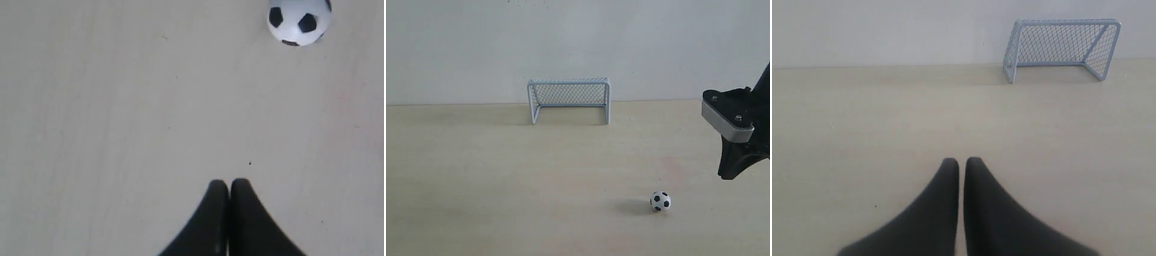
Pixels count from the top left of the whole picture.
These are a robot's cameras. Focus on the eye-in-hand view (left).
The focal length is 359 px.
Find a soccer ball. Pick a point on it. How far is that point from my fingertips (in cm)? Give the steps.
Where the fingertips would meet: at (231, 206), depth ≈ 12.0 cm
Soccer ball: at (300, 12), depth ≈ 18.4 cm
Forward = object depth - fingertip depth = 18.4 - 12.0 = 6.4 cm
Right of the fingertips ≈ 3.5 cm
Down from the fingertips ≈ -8.2 cm
Straight-line distance = sqrt(forward^2 + right^2 + down^2) = sqrt(6.4^2 + 3.5^2 + (-8.2)^2) = 11.0 cm
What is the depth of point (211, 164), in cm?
22.3
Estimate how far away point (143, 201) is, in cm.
22.5
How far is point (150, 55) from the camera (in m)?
0.218
